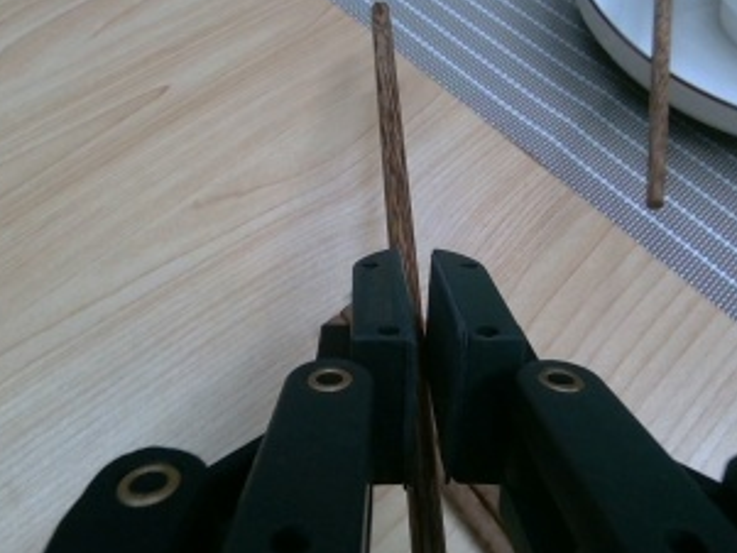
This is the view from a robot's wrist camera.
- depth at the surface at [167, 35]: 9.1 inches
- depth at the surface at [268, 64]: 8.9 inches
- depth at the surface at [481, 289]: 3.6 inches
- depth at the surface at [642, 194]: 8.0 inches
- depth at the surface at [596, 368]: 6.7 inches
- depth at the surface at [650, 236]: 7.6 inches
